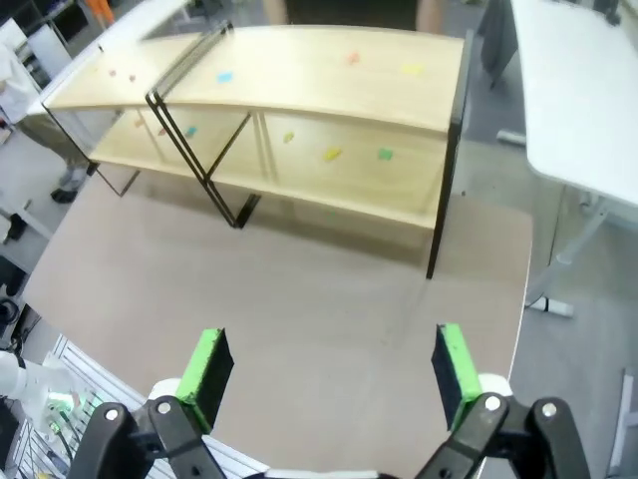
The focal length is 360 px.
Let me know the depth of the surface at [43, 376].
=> 0.69 m
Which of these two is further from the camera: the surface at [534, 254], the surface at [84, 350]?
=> the surface at [534, 254]
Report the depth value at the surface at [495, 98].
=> 2.00 m
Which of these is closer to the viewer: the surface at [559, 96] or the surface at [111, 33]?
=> the surface at [559, 96]
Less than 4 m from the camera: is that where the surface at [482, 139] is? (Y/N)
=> Y
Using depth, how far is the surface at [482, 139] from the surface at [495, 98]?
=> 0.43 m
